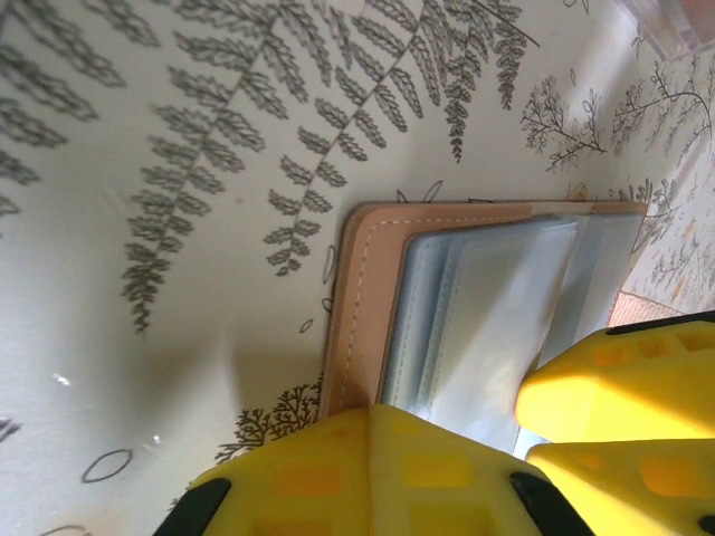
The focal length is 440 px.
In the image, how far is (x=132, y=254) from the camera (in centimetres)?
5.4

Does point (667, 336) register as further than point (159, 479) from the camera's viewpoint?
Yes

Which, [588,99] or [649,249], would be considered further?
[649,249]

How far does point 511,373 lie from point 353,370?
62 mm

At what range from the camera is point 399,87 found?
0.244 feet

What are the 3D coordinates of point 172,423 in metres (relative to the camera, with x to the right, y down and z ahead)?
(-0.029, 0.024, 0.066)

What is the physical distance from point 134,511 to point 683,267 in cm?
36.5

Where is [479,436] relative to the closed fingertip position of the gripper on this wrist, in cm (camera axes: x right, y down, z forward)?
(3.3, 1.5, 3.4)

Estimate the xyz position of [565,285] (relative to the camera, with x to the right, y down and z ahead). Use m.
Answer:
(0.066, 0.005, 0.139)

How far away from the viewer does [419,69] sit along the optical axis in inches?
2.99

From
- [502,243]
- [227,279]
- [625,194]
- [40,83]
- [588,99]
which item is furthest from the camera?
[625,194]

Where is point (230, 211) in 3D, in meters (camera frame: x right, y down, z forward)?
(-0.018, -0.008, 0.061)

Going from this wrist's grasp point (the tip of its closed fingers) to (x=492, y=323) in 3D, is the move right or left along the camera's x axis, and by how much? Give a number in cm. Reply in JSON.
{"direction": "right", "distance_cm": 3.2}

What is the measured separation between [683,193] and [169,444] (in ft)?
0.906

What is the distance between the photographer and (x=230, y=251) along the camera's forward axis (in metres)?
0.063

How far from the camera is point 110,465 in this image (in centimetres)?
6.1

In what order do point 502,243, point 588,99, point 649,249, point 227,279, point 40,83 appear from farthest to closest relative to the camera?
point 649,249
point 588,99
point 502,243
point 227,279
point 40,83

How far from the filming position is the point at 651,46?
0.142m

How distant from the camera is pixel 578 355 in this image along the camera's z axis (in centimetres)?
13.2

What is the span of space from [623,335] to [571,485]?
0.061 m

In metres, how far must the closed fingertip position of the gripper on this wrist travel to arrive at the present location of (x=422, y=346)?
0.021

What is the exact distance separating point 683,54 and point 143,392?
0.627ft

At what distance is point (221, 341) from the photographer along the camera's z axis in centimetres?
6.7

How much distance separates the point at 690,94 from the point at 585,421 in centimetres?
15.6

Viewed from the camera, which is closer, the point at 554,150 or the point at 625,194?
the point at 554,150

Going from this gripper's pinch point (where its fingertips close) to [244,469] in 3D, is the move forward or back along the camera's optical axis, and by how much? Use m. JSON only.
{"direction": "back", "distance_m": 0.028}

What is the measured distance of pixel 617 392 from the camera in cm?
11.9
